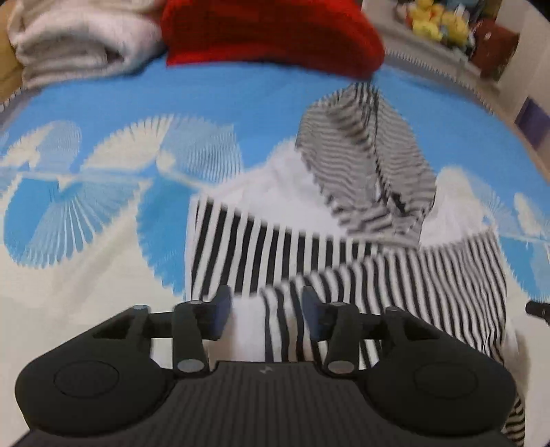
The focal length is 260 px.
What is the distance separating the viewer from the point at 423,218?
12.84 inches

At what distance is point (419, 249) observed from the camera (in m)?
0.297

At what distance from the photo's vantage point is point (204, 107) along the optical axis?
0.435 meters

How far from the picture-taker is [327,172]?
352mm

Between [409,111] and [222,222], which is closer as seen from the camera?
[222,222]

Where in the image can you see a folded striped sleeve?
[430, 292]

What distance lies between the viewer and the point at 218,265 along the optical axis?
264 millimetres

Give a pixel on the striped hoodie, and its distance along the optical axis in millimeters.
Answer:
[343,261], 282 millimeters

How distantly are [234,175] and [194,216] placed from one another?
0.089 meters

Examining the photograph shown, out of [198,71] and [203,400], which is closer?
[203,400]

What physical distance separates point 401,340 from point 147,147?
415 millimetres

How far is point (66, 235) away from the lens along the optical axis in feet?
0.861

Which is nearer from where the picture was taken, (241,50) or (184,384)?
(184,384)

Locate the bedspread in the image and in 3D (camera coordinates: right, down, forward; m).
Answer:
(102, 206), at (-0.229, -0.026, 0.294)

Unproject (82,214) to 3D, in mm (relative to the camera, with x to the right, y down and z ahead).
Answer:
(-262, -16, 284)

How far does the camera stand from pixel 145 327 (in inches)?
2.96

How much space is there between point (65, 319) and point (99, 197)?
178 millimetres

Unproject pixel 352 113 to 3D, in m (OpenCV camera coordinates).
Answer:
(0.150, -0.201, 0.404)

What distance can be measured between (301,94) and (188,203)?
36.4cm

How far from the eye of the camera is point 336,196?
328mm
